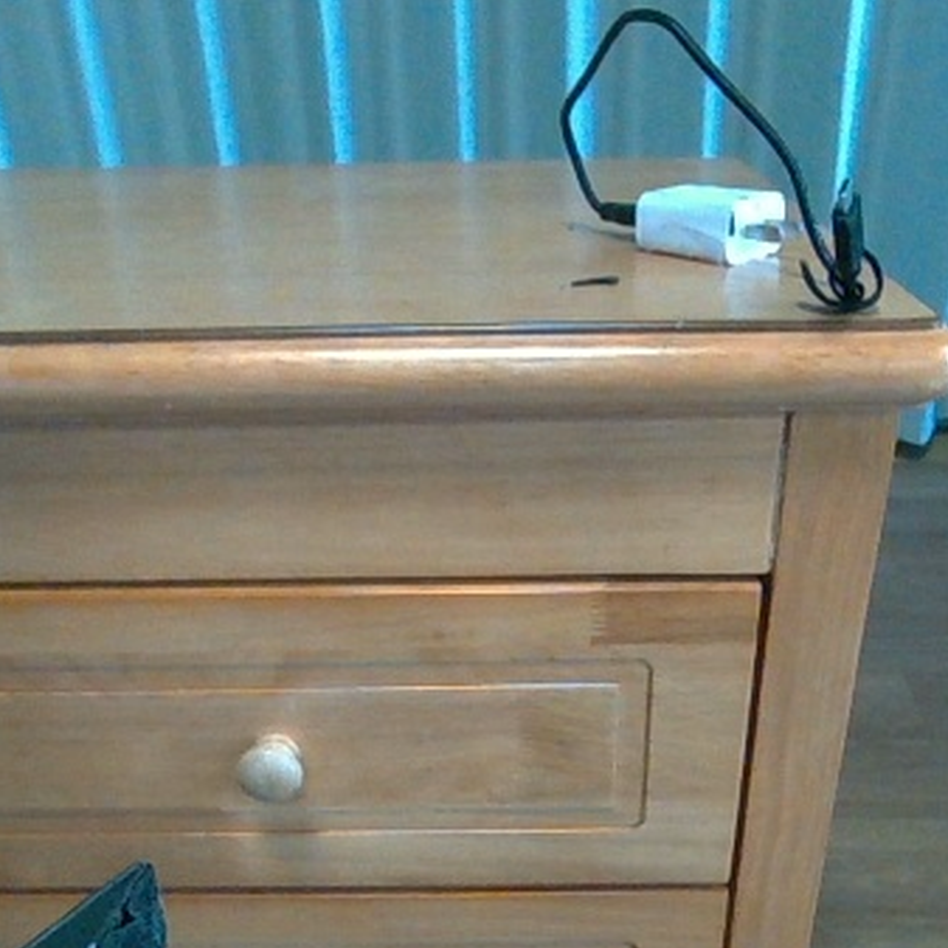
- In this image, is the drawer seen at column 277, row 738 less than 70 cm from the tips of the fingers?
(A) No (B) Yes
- B
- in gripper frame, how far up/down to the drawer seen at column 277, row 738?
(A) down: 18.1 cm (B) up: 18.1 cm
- A
